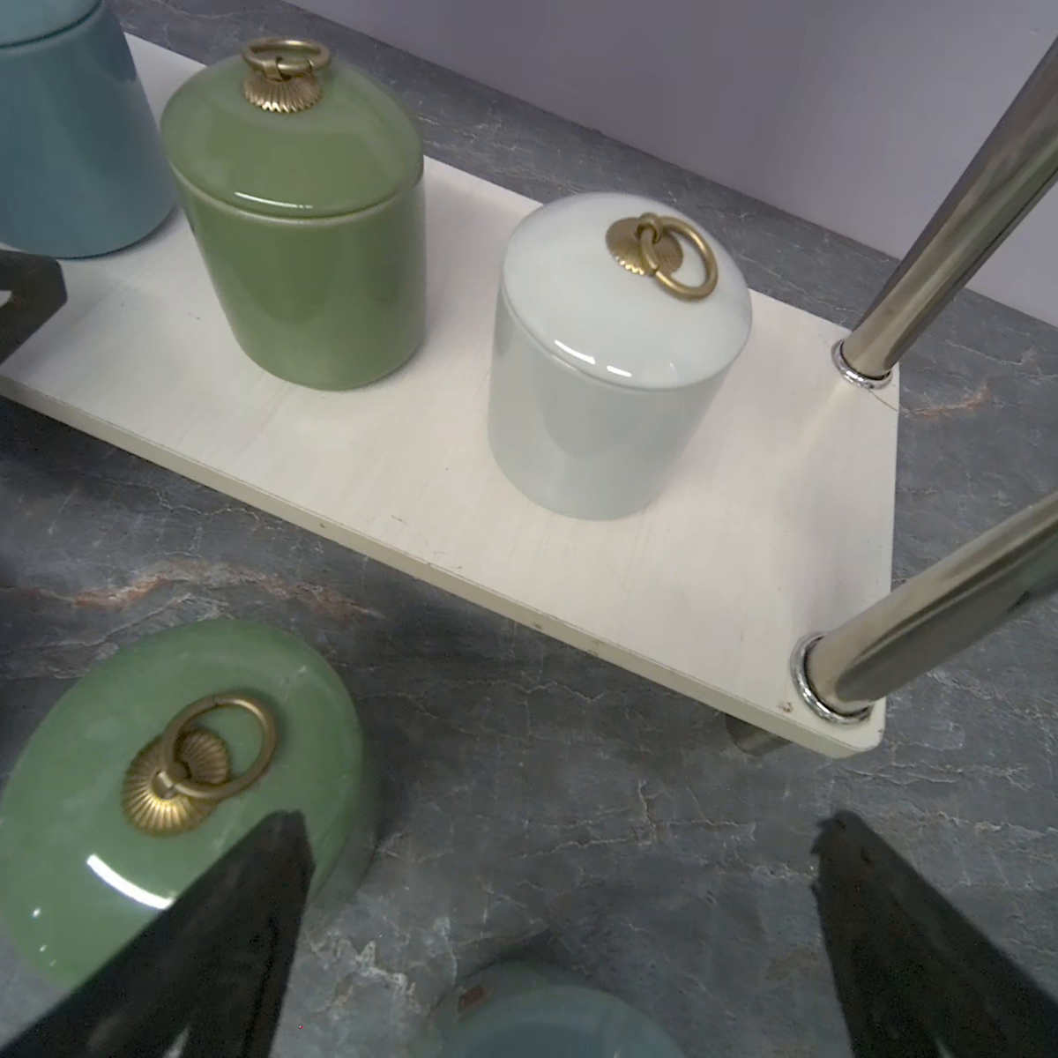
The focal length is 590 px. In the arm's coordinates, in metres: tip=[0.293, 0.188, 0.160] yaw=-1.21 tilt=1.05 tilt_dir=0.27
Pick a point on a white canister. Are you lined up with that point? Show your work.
White canister: at (623, 295)
Spot straight below the gripper: (495, 894)
Error right in the picture ≈ 0.016 m
Error up in the picture ≈ 0.121 m
Picture right, in the arm's axes = (cos(yaw), sin(yaw)) = (cos(-1.21), sin(-1.21)) = (0.353, -0.936)
Picture up, in the arm's axes = (-sin(yaw), cos(yaw)) = (0.936, 0.353)
Move = error right * picture right + error up * picture up = 0.016 * (0.353, -0.936) + 0.121 * (0.936, 0.353) = (0.119, 0.028) m
New position = tip + move = (0.293, 0.188) + (0.119, 0.028) = (0.412, 0.216) m
Length of the move = sqrt(0.119^2 + 0.028^2) = 0.122 m
Lined up (within 0.02 m)? 0.122 >= 0.02, so no
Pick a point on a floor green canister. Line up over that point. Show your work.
Floor green canister: at (288, 137)
Spot straight below the gripper: (495, 894)
Error right in the picture ≈ -0.080 m
Error up in the picture ≈ 0.165 m
Picture right, in the arm's axes = (cos(yaw), sin(yaw)) = (cos(-1.21), sin(-1.21)) = (0.353, -0.936)
Picture up, in the arm's axes = (-sin(yaw), cos(yaw)) = (0.936, 0.353)
Move = error right * picture right + error up * picture up = -0.080 * (0.353, -0.936) + 0.165 * (0.936, 0.353) = (0.126, 0.133) m
New position = tip + move = (0.293, 0.188) + (0.126, 0.133) = (0.419, 0.321) m
Length of the move = sqrt(0.126^2 + 0.133^2) = 0.183 m
Lined up already (within 0.02 m)? 0.183 >= 0.02, so no
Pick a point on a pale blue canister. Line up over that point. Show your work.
Pale blue canister: at (12, 90)
Spot straight below the gripper: (495, 894)
Error right in the picture ≈ -0.175 m
Error up in the picture ≈ 0.195 m
Picture right, in the arm's axes = (cos(yaw), sin(yaw)) = (cos(-1.21), sin(-1.21)) = (0.353, -0.936)
Picture up, in the arm's axes = (-sin(yaw), cos(yaw)) = (0.936, 0.353)
Move = error right * picture right + error up * picture up = -0.175 * (0.353, -0.936) + 0.195 * (0.936, 0.353) = (0.121, 0.233) m
New position = tip + move = (0.293, 0.188) + (0.121, 0.233) = (0.414, 0.421) m
Length of the move = sqrt(0.121^2 + 0.233^2) = 0.263 m
Lined up already (within 0.02 m)? 0.263 >= 0.02, so no
